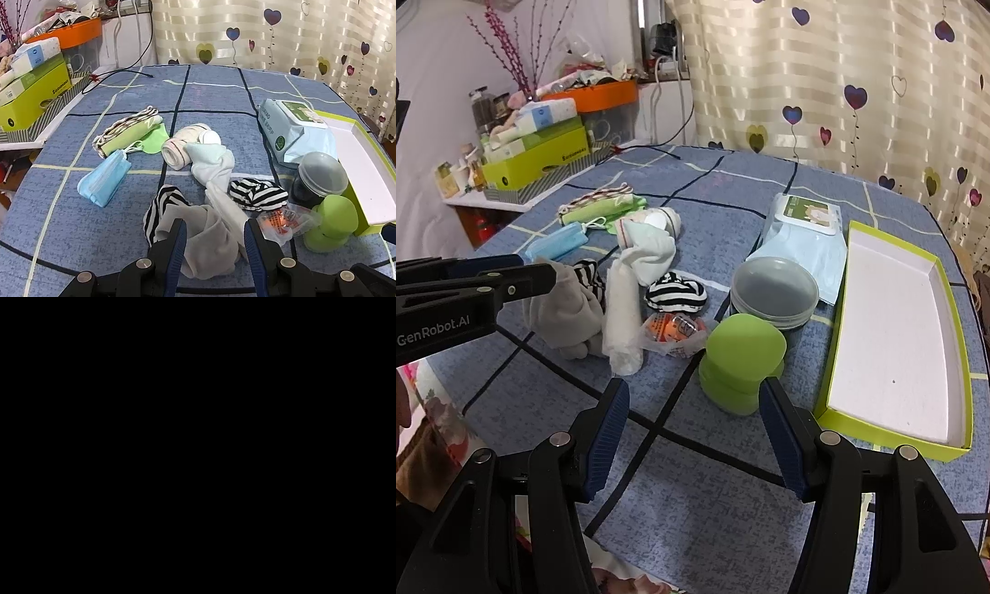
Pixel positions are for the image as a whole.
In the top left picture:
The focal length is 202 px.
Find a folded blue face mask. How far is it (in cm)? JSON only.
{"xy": [104, 179], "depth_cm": 23.1}
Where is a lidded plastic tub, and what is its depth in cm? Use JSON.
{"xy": [321, 179], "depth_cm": 21.8}
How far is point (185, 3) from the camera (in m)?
0.465
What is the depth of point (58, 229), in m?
0.201
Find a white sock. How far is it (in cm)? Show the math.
Location: (215, 169)
Endpoints: (202, 184), (212, 143)
Span in pixels = sqrt((212 - 202)**2 + (184 - 143)**2) = 42 px
True span ~ 5.2 cm
Depth = focal length * true span / span in pixels = 202 * 5.2 / 42 = 25.0 cm
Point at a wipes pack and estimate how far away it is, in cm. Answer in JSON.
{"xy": [293, 132], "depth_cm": 27.9}
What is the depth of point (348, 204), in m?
0.192
